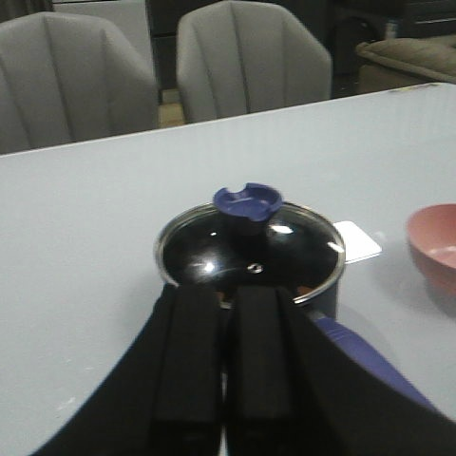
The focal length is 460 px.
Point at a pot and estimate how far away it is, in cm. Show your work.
Pixel: (248, 237)
Opposite edges: (157, 238), (345, 254)
Size in the image = √((345 - 157)² + (254 - 238)²) = 189 px
True size ≈ 17.1 cm
Depth = focal length · true size / size in the image = 460 · 17.1 / 189 = 41.6 cm
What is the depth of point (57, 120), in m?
1.295
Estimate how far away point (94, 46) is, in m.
1.260
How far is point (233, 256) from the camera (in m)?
0.404
